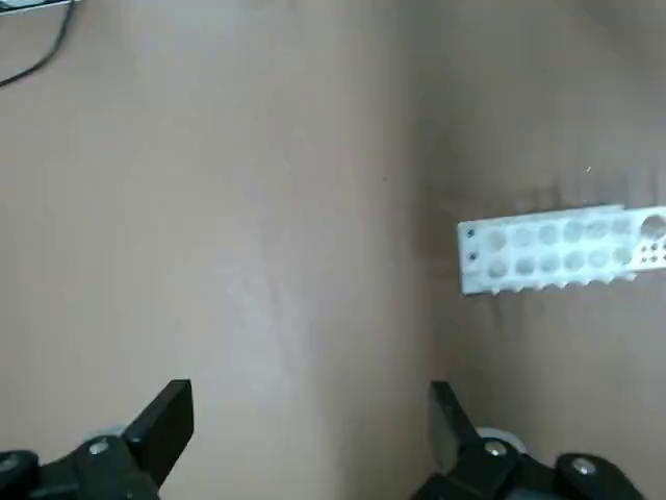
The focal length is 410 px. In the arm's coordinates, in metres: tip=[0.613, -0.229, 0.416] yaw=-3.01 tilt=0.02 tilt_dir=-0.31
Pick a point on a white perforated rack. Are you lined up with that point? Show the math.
White perforated rack: pixel (605, 244)
Where the gripper would land: (340, 256)
Gap right in the picture ≈ 0.307 m
Gap up in the picture ≈ 0.028 m
Picture right, in the arm's axes = (cos(yaw), sin(yaw)) = (cos(-3.01), sin(-3.01)) = (-0.991, -0.131)
Picture up, in the arm's axes = (-sin(yaw), cos(yaw)) = (0.131, -0.991)
Move = gap right · picture right + gap up · picture up = 0.307 · (-0.991, -0.131) + 0.028 · (0.131, -0.991) = (-0.301, -0.068) m
New position = tip + move = (0.613, -0.229) + (-0.301, -0.068) = (0.312, -0.297) m
Distance to move = √((-0.301)² + (-0.068)²) = 0.309 m
Lined up (within 0.02 m)? 0.309 ≥ 0.02, so no
